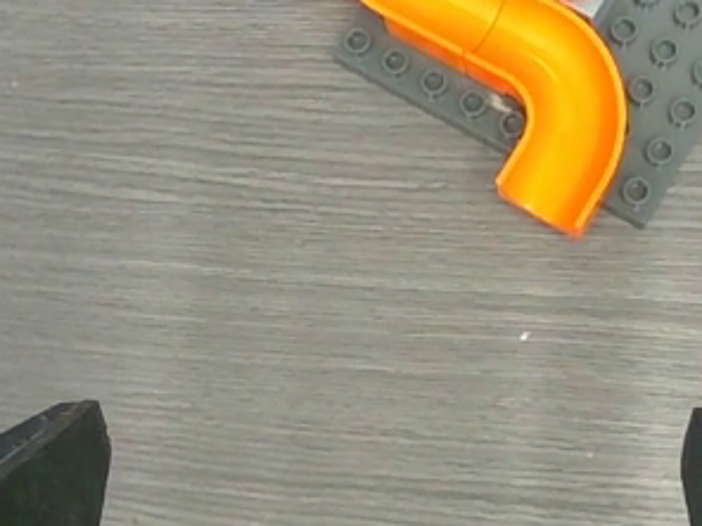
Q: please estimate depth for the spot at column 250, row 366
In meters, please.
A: 0.367 m
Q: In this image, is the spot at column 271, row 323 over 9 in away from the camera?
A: yes
